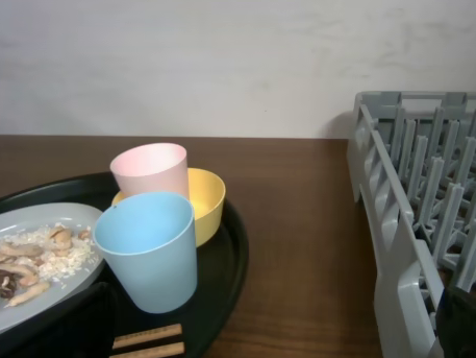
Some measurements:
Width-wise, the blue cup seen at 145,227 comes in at 6.6 cm.
